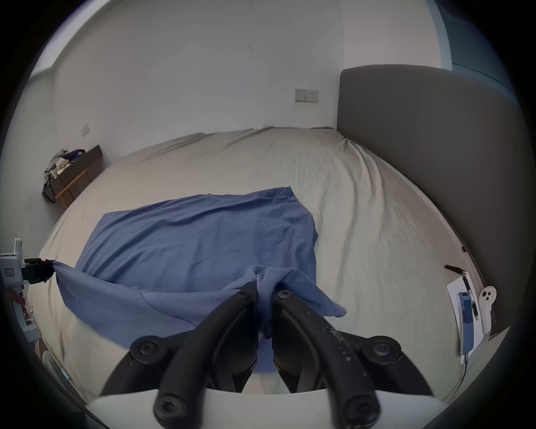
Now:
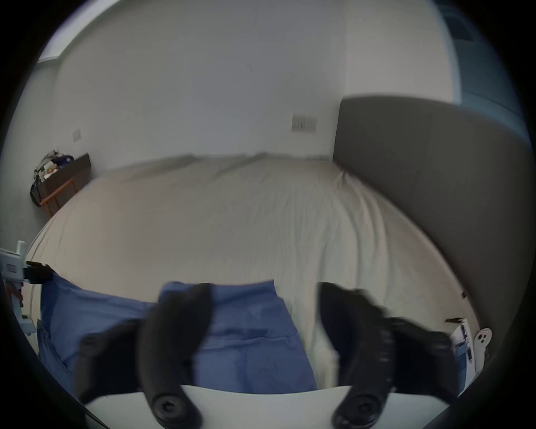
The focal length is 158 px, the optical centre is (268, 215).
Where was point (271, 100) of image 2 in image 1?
[273, 76]
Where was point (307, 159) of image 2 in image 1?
[311, 129]
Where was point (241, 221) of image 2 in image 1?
[251, 176]
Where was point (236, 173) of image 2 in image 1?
[245, 143]
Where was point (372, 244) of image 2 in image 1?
[368, 192]
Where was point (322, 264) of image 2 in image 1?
[322, 203]
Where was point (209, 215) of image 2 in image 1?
[223, 174]
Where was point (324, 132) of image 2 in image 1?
[326, 104]
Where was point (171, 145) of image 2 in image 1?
[181, 125]
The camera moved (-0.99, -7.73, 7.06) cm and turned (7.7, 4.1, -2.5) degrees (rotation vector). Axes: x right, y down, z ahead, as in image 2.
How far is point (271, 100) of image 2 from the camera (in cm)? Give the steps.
In image 1: (273, 76)
Lens distortion: too large to triangulate
Depth ≈ 86.7 cm
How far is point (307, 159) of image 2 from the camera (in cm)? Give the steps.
In image 1: (311, 129)
Lens distortion: too large to triangulate
Depth ≈ 107.2 cm
